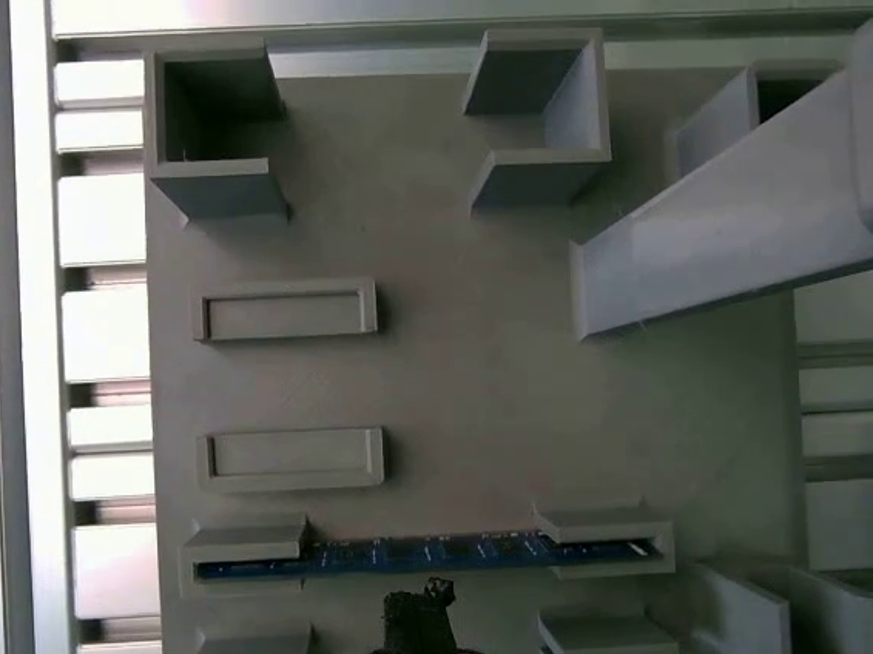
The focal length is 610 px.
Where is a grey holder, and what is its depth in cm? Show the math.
Location: (539, 80)
Edge pixels: (529, 31), (542, 202)
Apparent size = sqrt((542 - 529)**2 + (202 - 31)**2) = 171 px
Physical size ~ 4.9 cm
Depth = focal length * physical size / apparent size = 610 * 4.9 / 171 = 17.5 cm
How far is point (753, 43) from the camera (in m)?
0.214
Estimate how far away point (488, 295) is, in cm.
20.2
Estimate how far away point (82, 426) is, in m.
0.206
